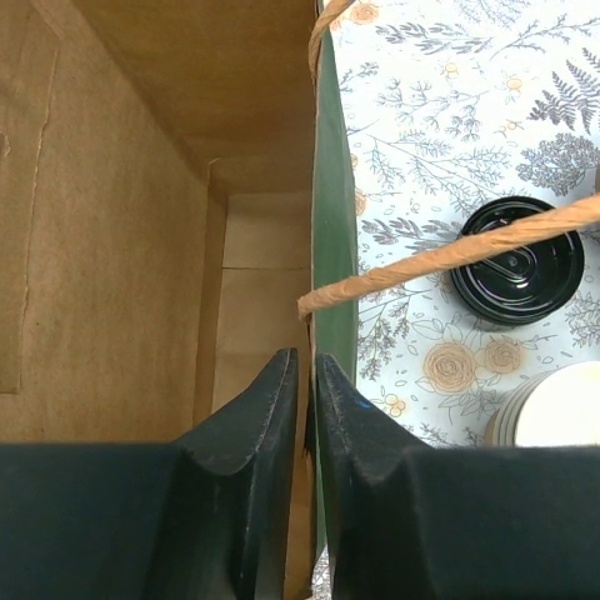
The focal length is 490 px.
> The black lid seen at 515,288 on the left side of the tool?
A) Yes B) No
B)
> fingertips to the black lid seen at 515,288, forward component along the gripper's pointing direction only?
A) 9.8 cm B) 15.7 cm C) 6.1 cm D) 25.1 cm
B)
